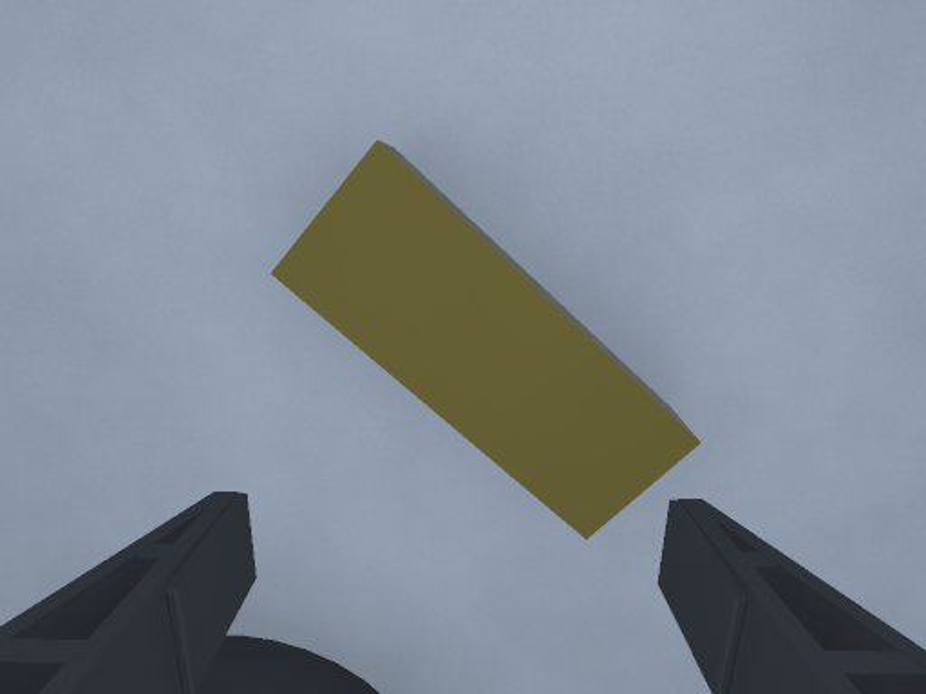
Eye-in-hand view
How far forward is the block, measured from the fingertips along where the gripper points?
Answer: ~1.3 inches
How big is the sideways gap from the hand to the block, and which way?
Answer: 0.2 inches right
Could you work out how far sideways the hand has to go to line up with the spot at <87, 521>?
Answer: 3.9 inches left
Am I closer to the spot at <595, 197> or to the spot at <802, 481>?
Answer: The spot at <595, 197>
How deep is the spot at <87, 521> relative to the fingertips, in the gripper's pointing direction?
Answer: ~2.2 inches
